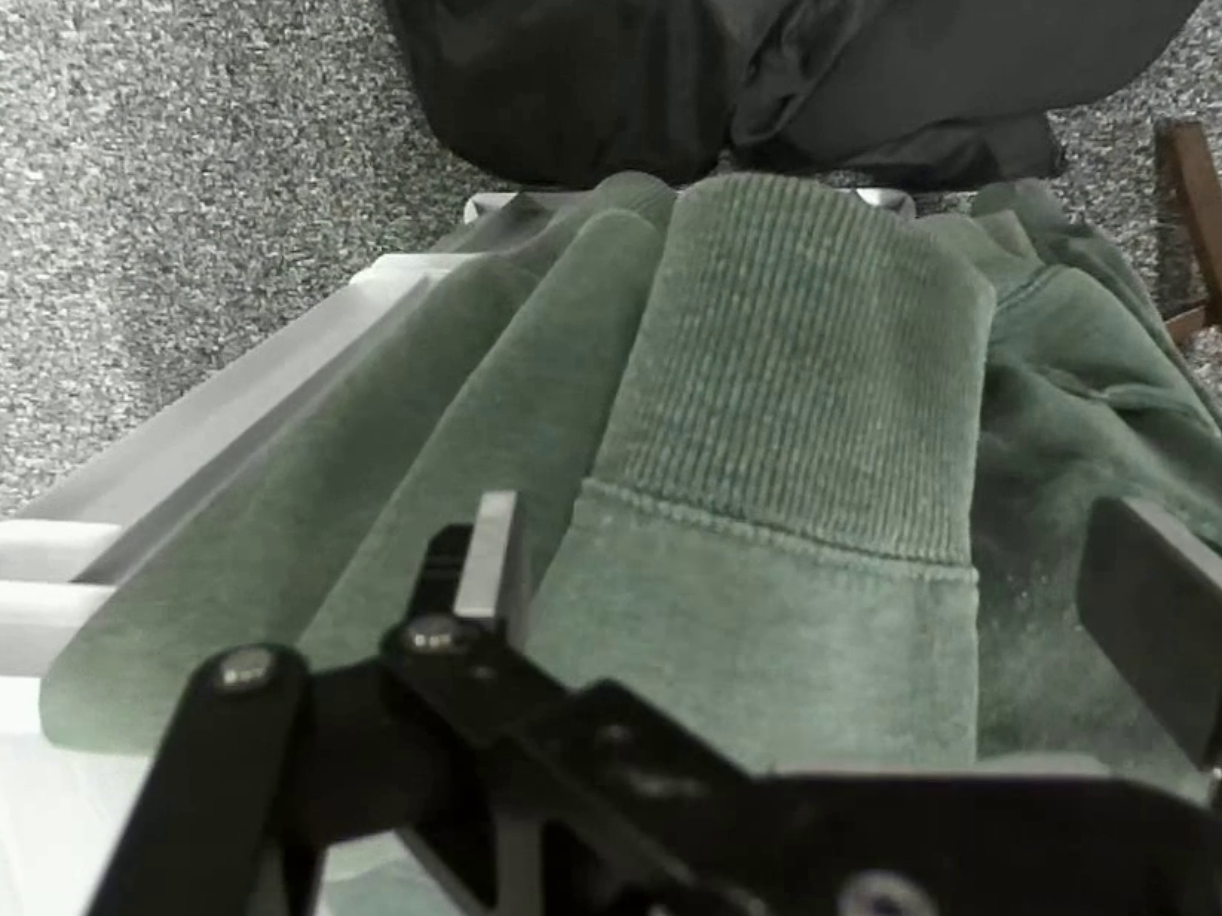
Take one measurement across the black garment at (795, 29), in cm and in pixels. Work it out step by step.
Actual size ≈ 57.6 cm
Edge pixels: (394, 29), (1178, 29)
Size in the image = 1178 - 394 = 784 px
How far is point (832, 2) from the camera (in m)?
0.660
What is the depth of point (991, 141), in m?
0.772
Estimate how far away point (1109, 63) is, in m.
0.700
